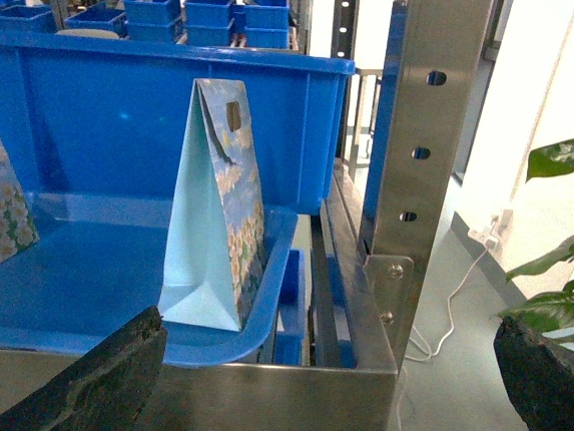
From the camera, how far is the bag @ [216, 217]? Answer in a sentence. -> From the viewpoint of this photo, the bag @ [216, 217] is 24.4 centimeters away.
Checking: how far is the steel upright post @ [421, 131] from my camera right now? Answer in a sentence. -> Relative to the camera, the steel upright post @ [421, 131] sits at a depth of 26.9 centimeters.
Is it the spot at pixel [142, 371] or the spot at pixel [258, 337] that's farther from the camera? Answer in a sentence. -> Comparing the spot at pixel [142, 371] with the spot at pixel [258, 337], the object at greater depth is the spot at pixel [258, 337].
